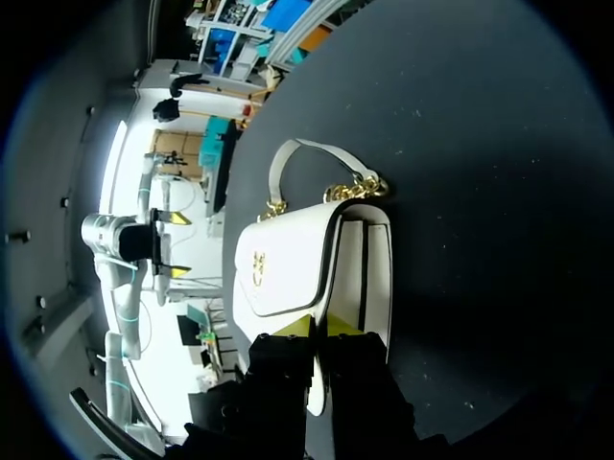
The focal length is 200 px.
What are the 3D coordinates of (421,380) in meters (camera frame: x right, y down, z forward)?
(0.066, 0.091, 0.093)

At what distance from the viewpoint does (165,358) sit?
88.38 inches

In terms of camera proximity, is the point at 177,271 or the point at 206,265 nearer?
the point at 177,271

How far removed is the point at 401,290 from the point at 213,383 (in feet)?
14.104

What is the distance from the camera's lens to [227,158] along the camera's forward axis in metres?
1.231

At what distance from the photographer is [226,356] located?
257.3 centimetres

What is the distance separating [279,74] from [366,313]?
2693 mm

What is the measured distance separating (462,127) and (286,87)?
363 millimetres

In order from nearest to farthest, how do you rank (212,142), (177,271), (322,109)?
(322,109)
(177,271)
(212,142)

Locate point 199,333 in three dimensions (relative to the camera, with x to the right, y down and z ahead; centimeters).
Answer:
(-185.5, 149.2, 252.5)

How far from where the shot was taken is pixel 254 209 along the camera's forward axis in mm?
378

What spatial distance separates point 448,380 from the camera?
0.078 m

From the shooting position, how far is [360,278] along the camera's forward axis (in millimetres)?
118

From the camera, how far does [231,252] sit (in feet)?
1.806

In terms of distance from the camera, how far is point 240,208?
48.5 cm

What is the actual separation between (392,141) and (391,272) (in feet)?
0.301

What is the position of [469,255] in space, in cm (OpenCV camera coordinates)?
(7.8, 0.9, 8.3)

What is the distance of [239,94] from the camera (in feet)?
8.299

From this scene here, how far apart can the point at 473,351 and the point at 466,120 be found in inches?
5.09

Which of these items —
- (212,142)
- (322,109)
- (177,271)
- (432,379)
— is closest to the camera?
(432,379)

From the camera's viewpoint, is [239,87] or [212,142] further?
[239,87]

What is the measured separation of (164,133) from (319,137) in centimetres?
346.4

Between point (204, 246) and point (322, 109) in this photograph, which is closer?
point (322, 109)
